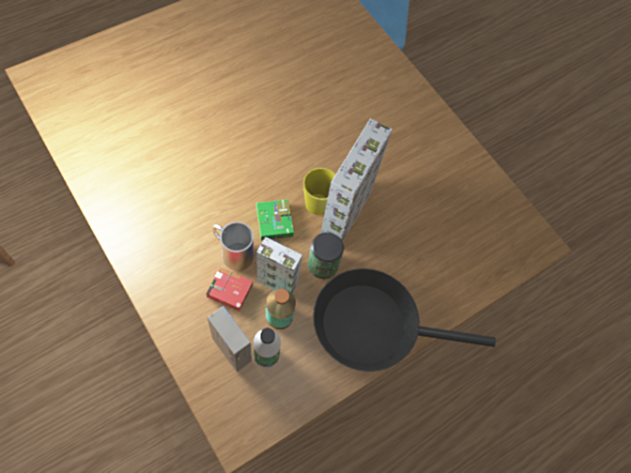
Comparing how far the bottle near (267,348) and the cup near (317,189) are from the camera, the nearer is the bottle.
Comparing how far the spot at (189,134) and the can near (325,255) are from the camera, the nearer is the can near (325,255).
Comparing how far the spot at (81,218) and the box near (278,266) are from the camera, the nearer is the box near (278,266).
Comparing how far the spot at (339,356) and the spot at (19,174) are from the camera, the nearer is the spot at (339,356).
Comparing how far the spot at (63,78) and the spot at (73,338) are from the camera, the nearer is the spot at (63,78).
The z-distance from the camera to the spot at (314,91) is 1.70 metres.
